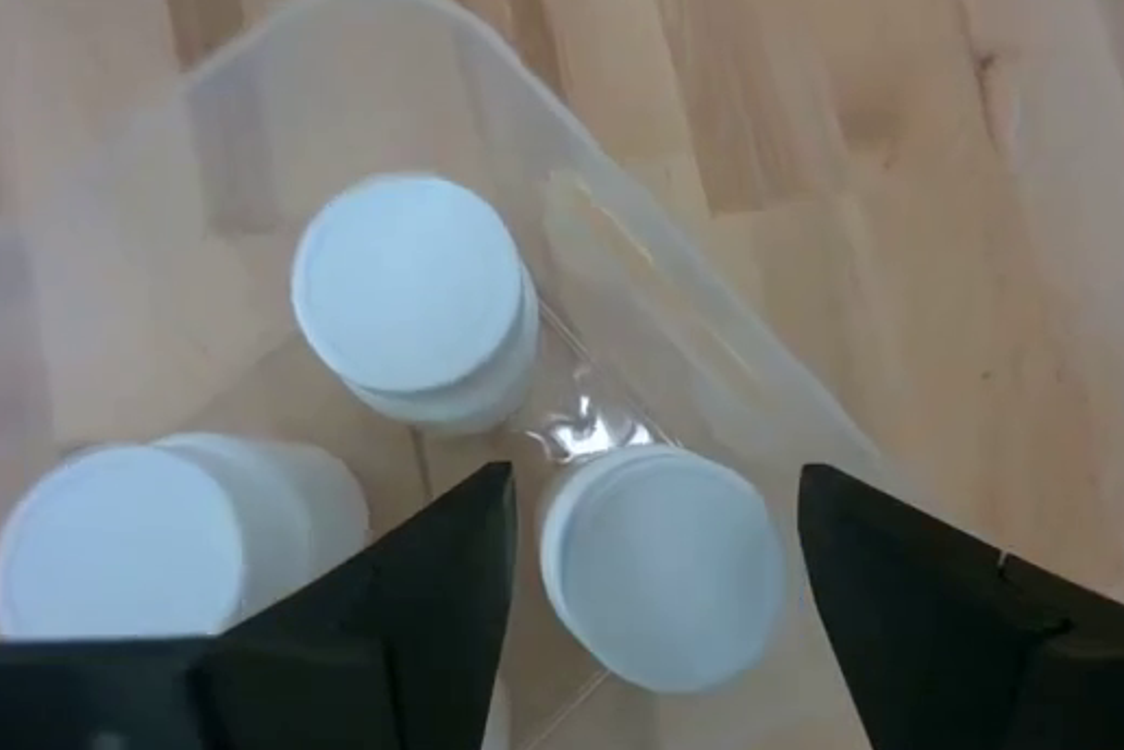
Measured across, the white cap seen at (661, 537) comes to 3.7 cm.
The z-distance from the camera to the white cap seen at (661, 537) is 10.7 cm.
